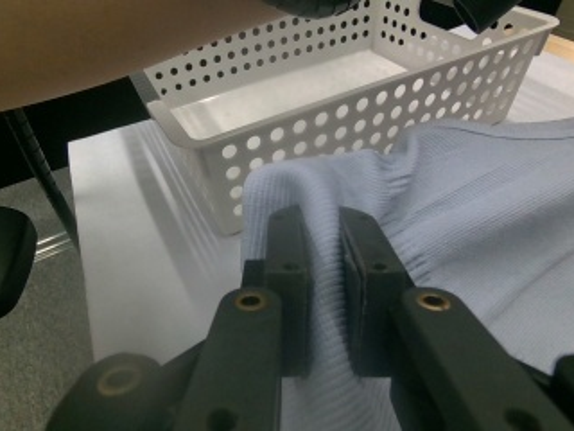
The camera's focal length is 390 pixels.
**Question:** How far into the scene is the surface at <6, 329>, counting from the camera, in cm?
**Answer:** About 102.1 cm

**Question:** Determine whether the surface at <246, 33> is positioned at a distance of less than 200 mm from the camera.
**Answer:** Nope

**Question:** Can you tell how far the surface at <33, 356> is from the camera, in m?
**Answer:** About 0.960 m

